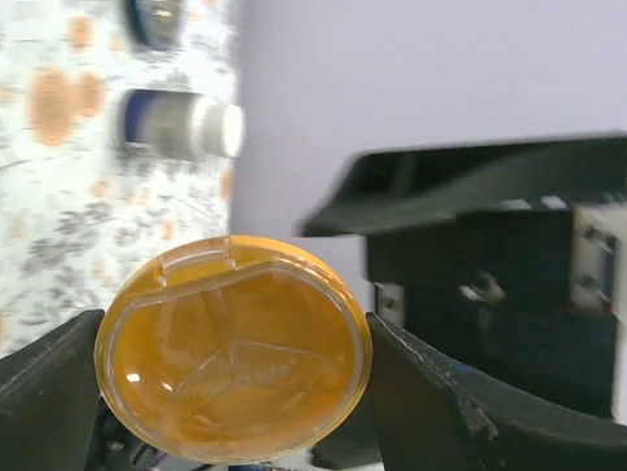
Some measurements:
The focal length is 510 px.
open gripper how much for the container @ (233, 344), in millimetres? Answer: Maybe 71 millimetres.
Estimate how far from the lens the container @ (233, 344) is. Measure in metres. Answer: Somewhere near 0.132 metres.
